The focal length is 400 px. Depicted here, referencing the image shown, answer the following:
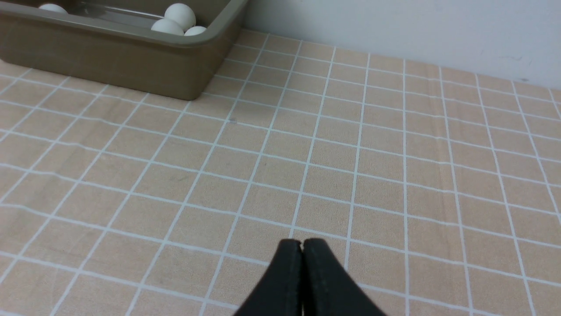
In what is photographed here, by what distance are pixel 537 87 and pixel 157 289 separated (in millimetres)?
529

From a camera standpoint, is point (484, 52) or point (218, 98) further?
point (484, 52)

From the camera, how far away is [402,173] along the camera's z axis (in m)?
0.391

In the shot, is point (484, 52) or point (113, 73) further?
point (484, 52)

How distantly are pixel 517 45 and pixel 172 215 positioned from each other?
46.9 centimetres

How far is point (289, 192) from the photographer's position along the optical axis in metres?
0.361

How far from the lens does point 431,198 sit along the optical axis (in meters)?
0.371

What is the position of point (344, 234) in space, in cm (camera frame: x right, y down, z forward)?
(4.7, 5.8, 33.3)

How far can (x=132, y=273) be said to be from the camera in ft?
0.961

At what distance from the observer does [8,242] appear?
0.301 meters

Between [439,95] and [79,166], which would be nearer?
[79,166]

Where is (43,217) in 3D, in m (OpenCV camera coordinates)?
(-0.196, 0.042, 0.320)

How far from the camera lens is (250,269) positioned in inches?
11.93

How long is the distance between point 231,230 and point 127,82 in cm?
21.9

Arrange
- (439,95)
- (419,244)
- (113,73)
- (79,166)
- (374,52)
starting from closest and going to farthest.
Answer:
1. (419,244)
2. (79,166)
3. (113,73)
4. (439,95)
5. (374,52)

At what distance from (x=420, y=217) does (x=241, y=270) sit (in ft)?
0.540

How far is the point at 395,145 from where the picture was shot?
1.382ft

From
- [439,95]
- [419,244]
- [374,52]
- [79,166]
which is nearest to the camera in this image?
[419,244]

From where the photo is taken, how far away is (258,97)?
461mm

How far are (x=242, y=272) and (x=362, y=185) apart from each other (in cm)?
14.2

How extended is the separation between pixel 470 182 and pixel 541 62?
0.245m

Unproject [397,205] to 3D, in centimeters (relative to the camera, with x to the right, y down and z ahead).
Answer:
(9.9, 3.7, 36.1)

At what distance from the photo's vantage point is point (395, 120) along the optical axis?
17.80 inches
